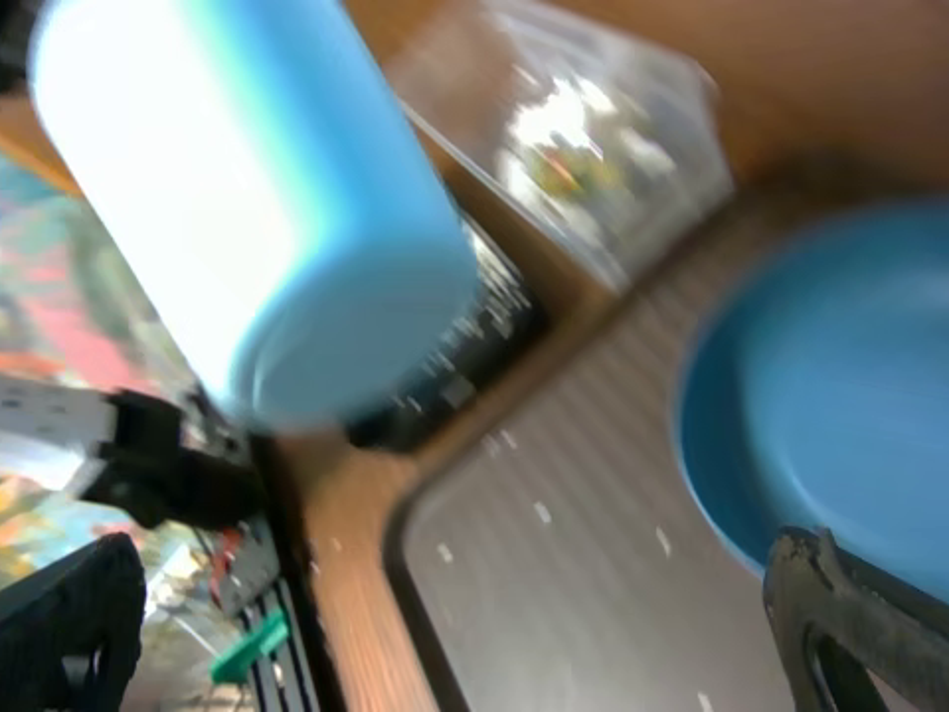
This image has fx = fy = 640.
Looking down the gripper's axis, the fingertips are behind the blue plate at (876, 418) by 0.210 m.
Relative to the jaws, the side-to-side position of the blue plate is 0.220 m right.
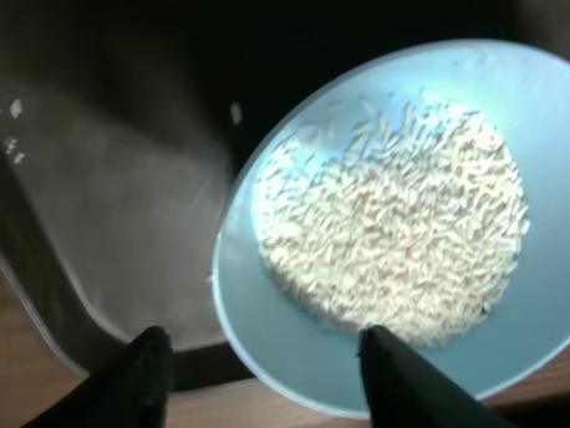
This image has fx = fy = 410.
Looking down the gripper's axis, the fingertips are behind the bowl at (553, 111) by 0.040 m.
Relative to the jaws, the side-to-side position of the bowl is 0.081 m right.
